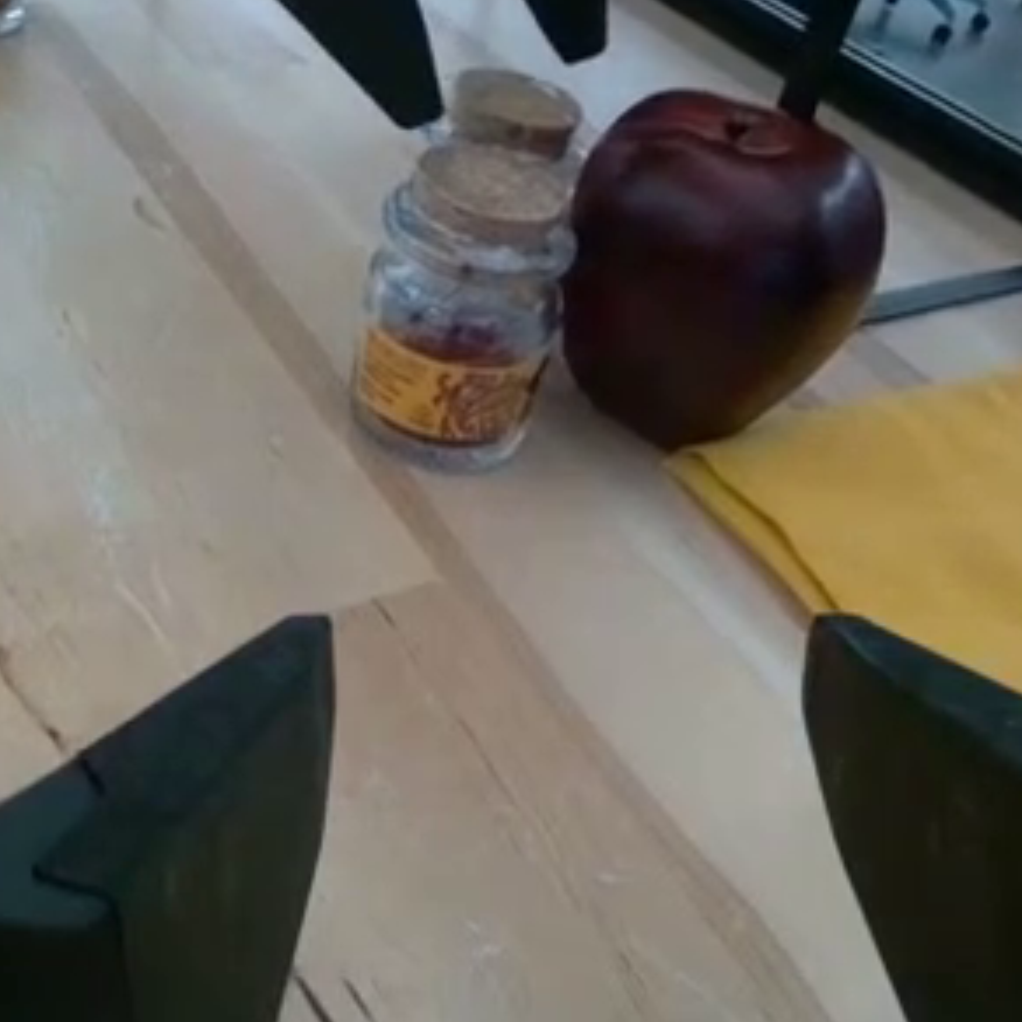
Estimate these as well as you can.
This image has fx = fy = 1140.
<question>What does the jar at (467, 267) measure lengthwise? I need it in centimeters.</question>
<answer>6.6 centimeters.</answer>
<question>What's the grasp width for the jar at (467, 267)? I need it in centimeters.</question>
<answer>3.9 centimeters.</answer>
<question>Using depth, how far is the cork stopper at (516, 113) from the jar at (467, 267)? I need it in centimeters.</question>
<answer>5.5 centimeters.</answer>
